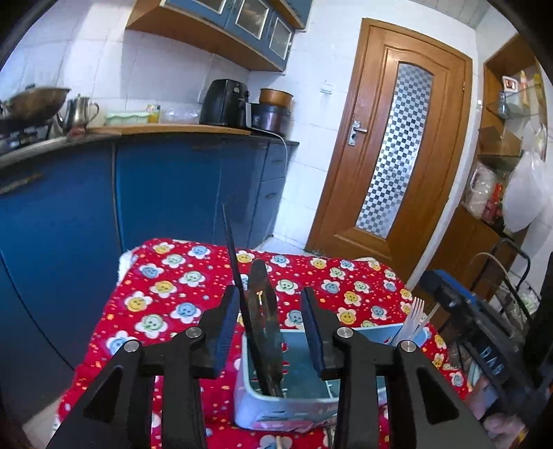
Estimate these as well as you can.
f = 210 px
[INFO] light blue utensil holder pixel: 287,411
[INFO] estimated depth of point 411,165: 113.6 centimeters
